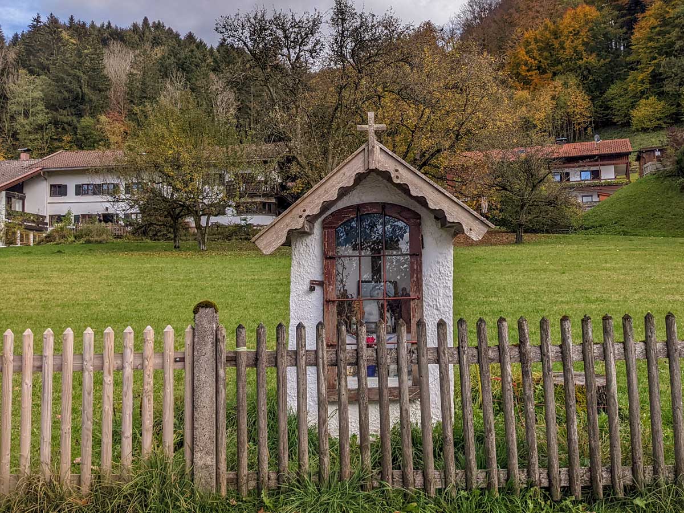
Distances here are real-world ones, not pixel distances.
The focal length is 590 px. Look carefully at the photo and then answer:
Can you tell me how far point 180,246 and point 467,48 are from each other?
20.9m

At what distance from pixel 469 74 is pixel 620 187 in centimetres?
3136

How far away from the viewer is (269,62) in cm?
2813

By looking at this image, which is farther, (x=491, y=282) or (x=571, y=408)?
(x=491, y=282)

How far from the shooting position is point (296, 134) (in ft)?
91.0

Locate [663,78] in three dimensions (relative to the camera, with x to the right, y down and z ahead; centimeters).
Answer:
(4060, -2242, 7290)

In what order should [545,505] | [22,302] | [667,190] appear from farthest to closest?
[667,190] > [22,302] > [545,505]

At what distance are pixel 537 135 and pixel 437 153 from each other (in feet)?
46.0

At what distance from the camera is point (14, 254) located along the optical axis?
103 feet

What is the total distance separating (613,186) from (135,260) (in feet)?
145

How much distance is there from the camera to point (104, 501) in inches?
170

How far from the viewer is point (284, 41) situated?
28.0m

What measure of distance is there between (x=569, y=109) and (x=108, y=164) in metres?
56.5

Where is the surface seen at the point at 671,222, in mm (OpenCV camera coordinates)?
(20787, -2182, 36458)

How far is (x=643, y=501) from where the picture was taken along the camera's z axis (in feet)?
13.5

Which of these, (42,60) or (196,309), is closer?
(196,309)

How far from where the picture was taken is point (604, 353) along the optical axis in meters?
4.20

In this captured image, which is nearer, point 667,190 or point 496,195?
point 496,195

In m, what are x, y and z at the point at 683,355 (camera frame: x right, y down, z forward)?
(2.51, 0.73, 4.23)

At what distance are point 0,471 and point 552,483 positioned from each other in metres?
4.00

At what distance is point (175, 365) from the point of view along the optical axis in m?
4.42

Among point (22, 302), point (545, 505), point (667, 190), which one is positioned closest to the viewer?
point (545, 505)

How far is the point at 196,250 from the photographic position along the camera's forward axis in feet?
108
